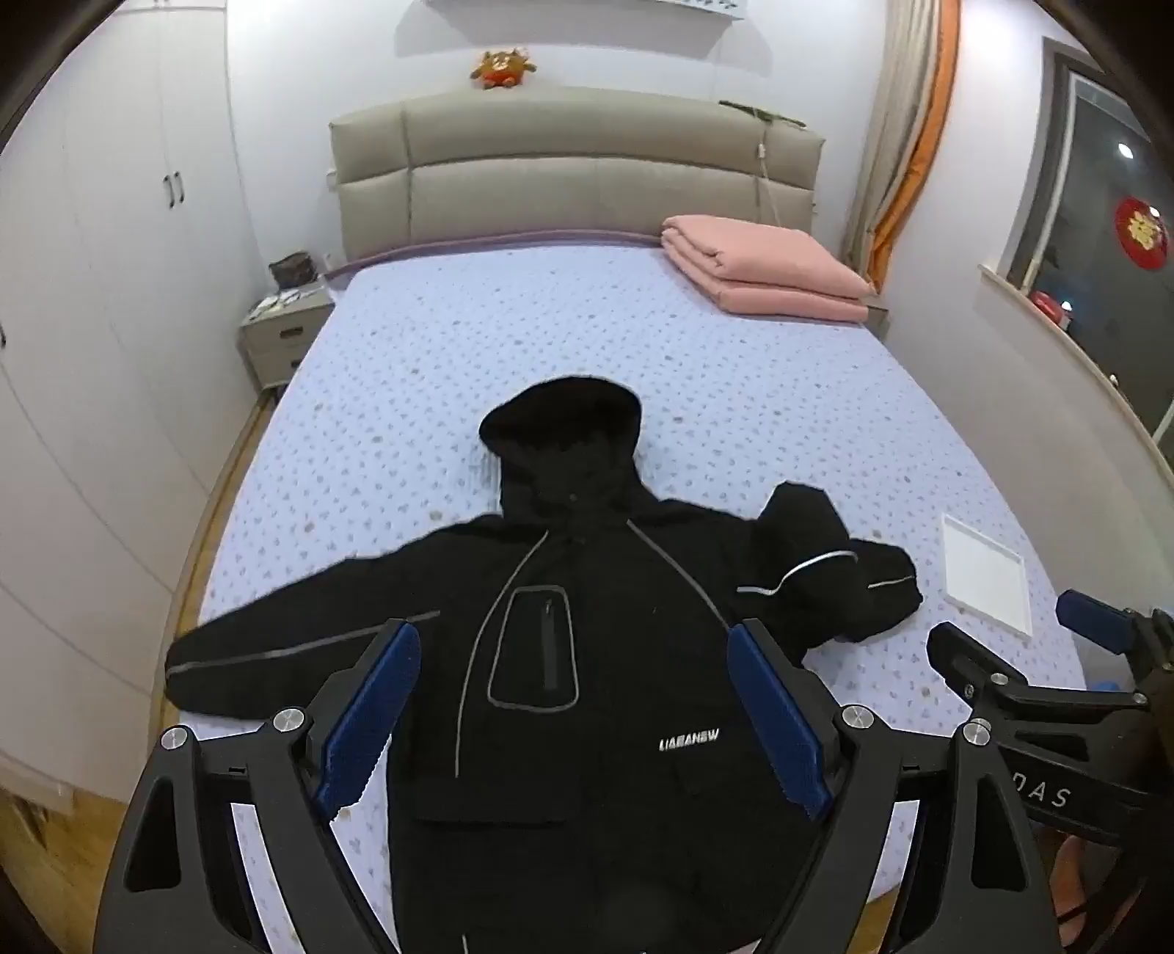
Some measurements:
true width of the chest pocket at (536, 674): 10.0 cm.
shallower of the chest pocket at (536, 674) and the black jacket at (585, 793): The black jacket.
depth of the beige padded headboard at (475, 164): 125.5 cm.
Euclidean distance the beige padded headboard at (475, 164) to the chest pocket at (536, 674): 161.6 cm.
